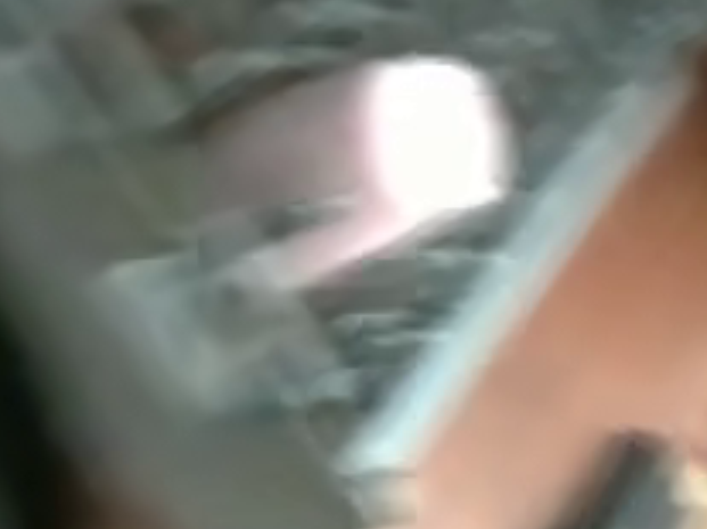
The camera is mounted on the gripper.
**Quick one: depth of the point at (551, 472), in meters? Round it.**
Approximately 0.57 m.

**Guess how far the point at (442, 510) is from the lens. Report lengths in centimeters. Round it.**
Roughly 51 cm from the viewpoint.

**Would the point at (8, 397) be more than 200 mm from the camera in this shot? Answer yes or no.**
yes

